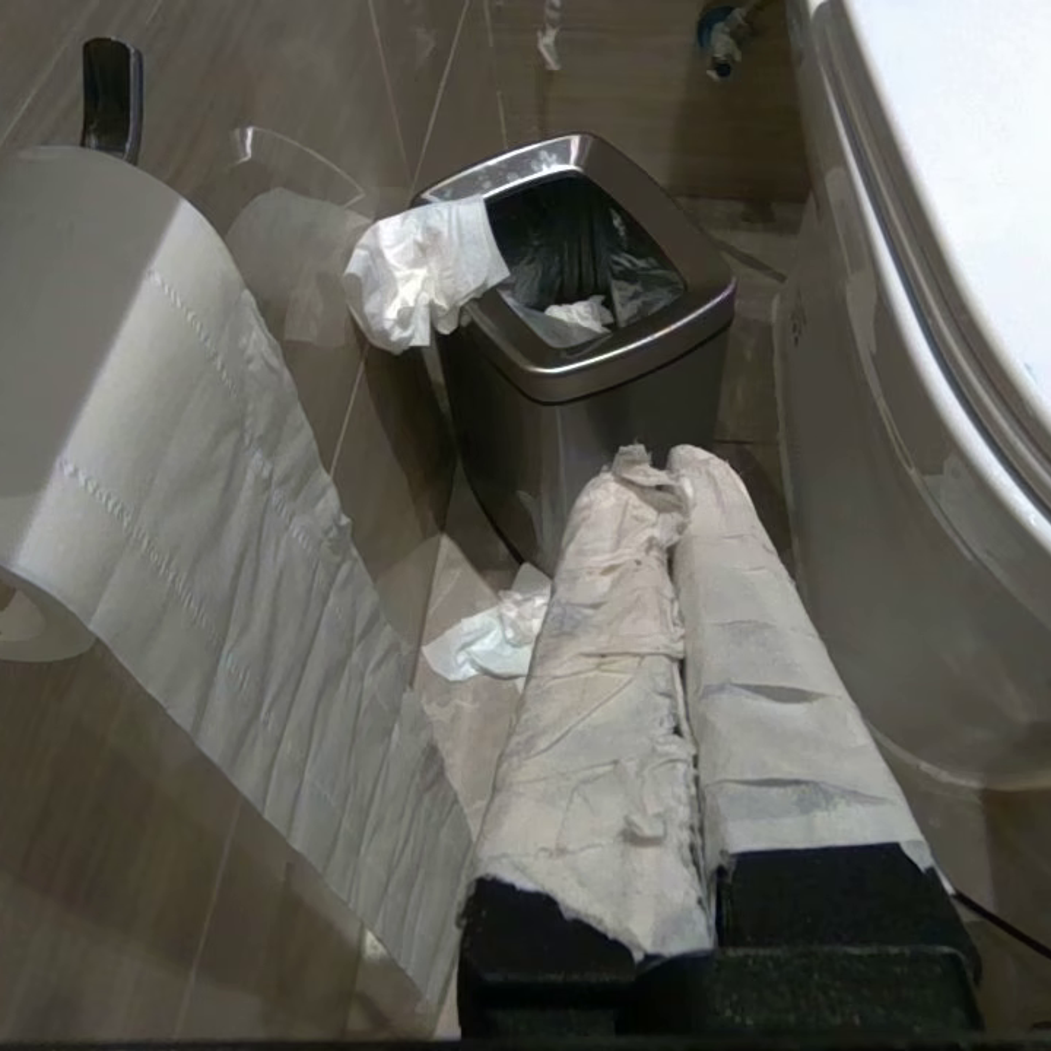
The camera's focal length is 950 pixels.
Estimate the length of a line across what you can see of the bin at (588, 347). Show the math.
True size ≈ 21.3 cm
Edge pixels: (444, 379), (732, 316)
Size in the image = √((732 - 444)² + (379 - 316)²) = 295 px
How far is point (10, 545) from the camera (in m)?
0.172
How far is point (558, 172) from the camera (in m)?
0.714
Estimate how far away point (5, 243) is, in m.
0.198
